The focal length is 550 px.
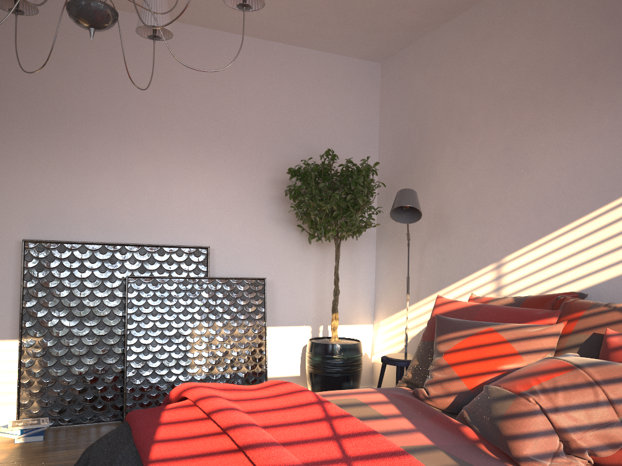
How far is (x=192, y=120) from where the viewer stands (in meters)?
4.20

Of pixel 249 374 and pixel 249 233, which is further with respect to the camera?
pixel 249 233

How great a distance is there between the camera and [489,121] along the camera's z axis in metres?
3.58

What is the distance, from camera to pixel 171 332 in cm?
386

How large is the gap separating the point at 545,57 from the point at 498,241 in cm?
110

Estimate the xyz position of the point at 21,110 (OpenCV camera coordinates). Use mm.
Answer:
(-1942, -822, 3726)

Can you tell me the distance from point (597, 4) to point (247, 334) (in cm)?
300

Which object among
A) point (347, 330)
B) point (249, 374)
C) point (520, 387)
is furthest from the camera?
point (347, 330)

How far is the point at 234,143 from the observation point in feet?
14.2

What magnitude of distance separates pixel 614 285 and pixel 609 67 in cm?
110

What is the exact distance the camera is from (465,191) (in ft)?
12.3

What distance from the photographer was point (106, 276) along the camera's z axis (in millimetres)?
3804

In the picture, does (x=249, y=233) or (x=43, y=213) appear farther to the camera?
(x=249, y=233)

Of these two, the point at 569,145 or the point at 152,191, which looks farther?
the point at 152,191

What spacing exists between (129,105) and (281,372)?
92.4 inches

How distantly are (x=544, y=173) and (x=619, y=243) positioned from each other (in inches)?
24.5

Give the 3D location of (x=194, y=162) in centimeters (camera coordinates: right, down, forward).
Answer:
(-89, -53, 419)

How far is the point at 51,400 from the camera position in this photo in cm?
358

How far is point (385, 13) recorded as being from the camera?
13.0 ft

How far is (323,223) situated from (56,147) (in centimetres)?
193

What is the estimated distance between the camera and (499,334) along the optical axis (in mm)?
2498

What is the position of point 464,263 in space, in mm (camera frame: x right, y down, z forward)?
(1045, 209, 3723)

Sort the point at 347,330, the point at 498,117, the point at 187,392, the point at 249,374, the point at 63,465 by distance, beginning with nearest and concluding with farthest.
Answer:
the point at 187,392 → the point at 63,465 → the point at 498,117 → the point at 249,374 → the point at 347,330
